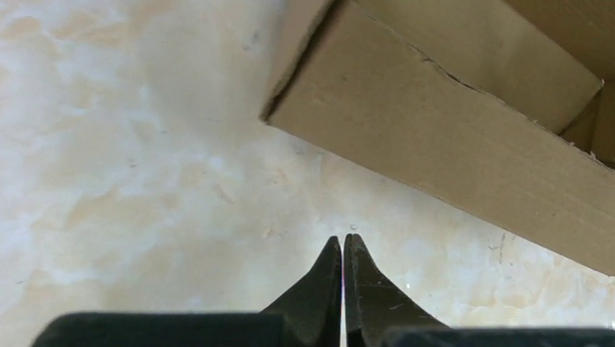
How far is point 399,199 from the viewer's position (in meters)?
0.217

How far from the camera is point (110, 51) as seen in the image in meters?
0.178

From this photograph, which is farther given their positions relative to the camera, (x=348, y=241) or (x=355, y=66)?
(x=348, y=241)

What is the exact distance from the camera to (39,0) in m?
0.172

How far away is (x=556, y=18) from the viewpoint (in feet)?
0.664

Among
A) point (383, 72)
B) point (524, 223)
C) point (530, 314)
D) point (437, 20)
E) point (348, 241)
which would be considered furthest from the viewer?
point (530, 314)

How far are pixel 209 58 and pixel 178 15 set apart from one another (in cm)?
2.1

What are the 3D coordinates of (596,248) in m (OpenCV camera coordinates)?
(0.119, 0.031, 0.165)

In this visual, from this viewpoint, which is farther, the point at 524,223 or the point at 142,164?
the point at 142,164

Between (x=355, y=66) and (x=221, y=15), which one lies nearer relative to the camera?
(x=355, y=66)

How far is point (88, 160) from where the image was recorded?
0.174 metres

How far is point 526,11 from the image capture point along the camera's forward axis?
0.690 ft

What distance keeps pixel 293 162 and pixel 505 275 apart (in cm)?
14.1

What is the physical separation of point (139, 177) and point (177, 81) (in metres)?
0.043

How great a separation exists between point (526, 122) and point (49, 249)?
0.564ft

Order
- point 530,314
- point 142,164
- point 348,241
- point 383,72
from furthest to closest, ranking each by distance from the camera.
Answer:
point 530,314
point 142,164
point 348,241
point 383,72

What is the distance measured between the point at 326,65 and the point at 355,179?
102 mm

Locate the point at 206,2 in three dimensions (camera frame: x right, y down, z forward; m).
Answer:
(-0.043, -0.073, 0.191)

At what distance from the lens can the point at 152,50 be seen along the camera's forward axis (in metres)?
0.183

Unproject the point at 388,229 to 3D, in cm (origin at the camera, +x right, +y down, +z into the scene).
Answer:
(4.1, 2.8, 21.4)

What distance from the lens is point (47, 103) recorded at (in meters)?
0.171

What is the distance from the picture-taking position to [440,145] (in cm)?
13.1
